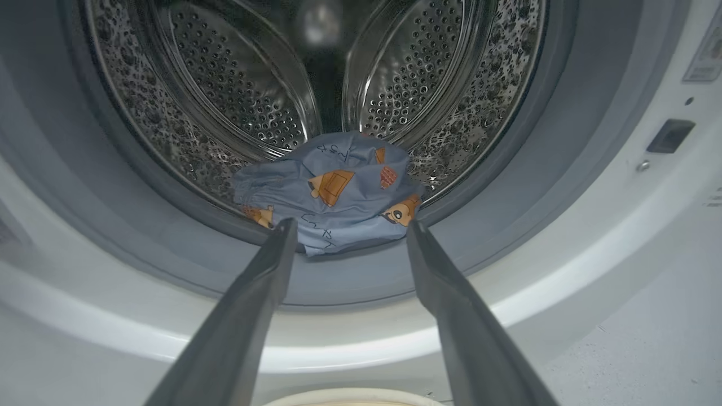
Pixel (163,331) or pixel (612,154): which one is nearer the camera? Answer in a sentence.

Comparing pixel (163,331) and pixel (612,154), the smaller distance from the camera belongs to pixel (612,154).

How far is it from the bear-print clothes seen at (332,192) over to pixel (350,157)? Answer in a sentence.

distance from the bear-print clothes seen at (332,192) to pixel (350,157) is roughly 4.0 cm

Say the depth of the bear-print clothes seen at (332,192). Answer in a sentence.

The bear-print clothes seen at (332,192) sits 25.8 cm from the camera.

